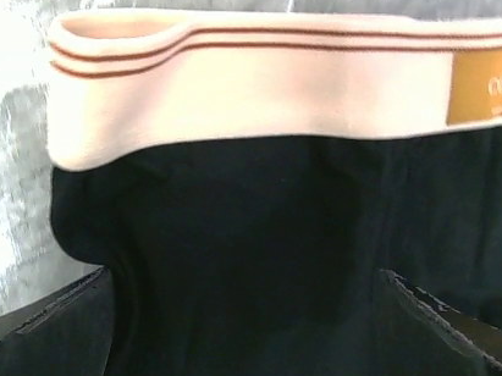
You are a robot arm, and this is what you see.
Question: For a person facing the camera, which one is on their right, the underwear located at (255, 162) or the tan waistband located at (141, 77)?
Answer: the tan waistband

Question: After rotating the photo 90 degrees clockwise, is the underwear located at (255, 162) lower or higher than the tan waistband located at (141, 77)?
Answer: lower

